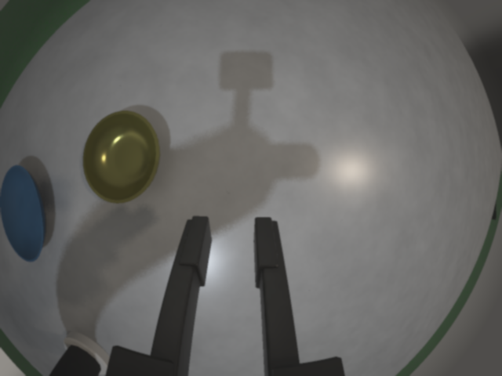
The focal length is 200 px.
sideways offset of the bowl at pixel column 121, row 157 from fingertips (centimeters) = 12.0 left
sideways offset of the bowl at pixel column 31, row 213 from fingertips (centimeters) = 28.5 left
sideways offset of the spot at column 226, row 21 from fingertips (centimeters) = 1.7 left
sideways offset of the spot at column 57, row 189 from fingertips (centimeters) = 22.3 left
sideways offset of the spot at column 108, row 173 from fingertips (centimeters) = 13.3 left
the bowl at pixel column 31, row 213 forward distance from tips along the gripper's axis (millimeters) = 41
